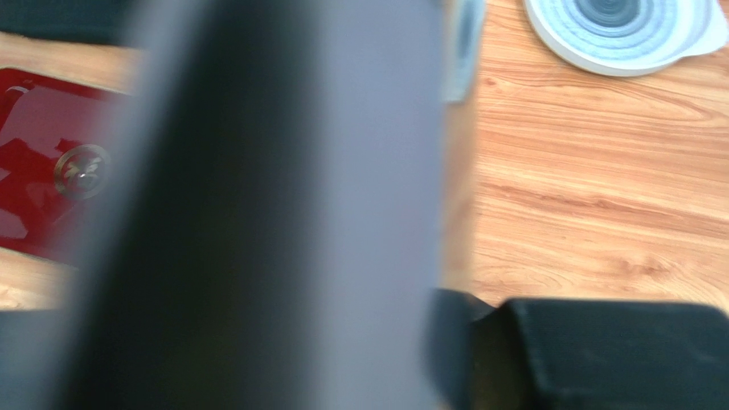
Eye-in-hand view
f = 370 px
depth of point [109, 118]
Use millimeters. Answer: About 363 mm from the camera.
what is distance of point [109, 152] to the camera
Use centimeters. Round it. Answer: 35 cm.
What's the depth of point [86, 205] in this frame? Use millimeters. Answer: Estimated at 343 mm.
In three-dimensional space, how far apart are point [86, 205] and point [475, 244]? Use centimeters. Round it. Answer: Estimated: 36 cm.
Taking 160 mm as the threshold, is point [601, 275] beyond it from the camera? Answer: Yes
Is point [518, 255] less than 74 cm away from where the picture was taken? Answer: Yes
